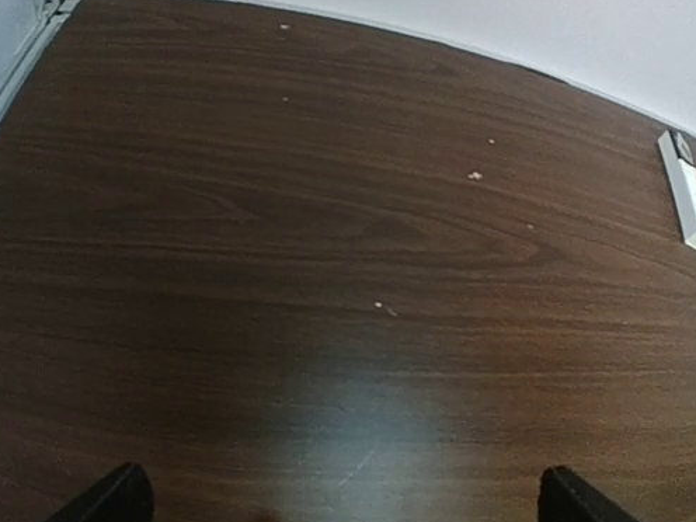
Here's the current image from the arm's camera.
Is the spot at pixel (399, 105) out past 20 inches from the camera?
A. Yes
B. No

B. No

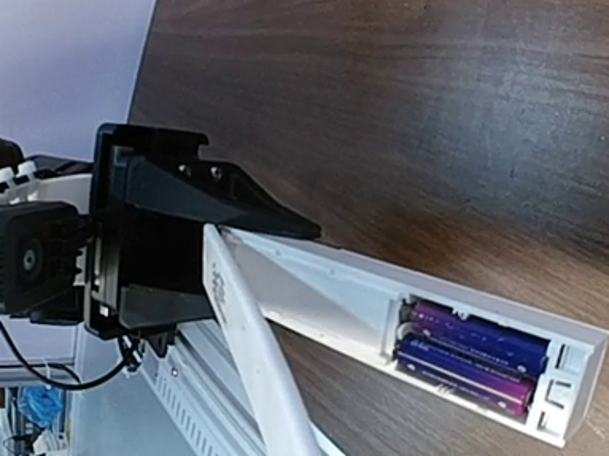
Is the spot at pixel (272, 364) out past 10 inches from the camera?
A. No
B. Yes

A. No

